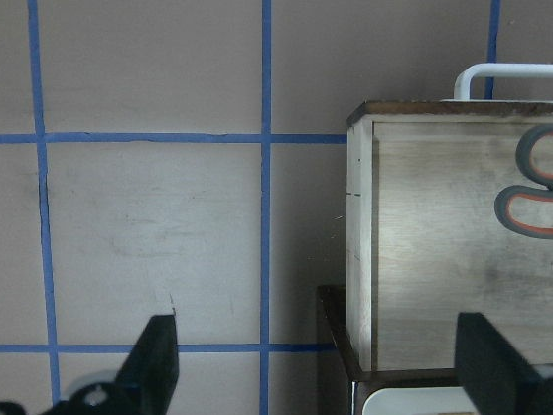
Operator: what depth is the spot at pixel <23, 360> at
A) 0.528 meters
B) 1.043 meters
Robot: A
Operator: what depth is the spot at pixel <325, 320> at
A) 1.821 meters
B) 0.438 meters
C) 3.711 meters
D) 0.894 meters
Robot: B
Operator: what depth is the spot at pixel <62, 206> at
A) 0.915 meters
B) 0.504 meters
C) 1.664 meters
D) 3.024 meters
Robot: B
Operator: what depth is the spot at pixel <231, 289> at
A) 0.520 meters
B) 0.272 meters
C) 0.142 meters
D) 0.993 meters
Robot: A
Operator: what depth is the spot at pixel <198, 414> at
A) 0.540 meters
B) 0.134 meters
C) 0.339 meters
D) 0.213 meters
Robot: A
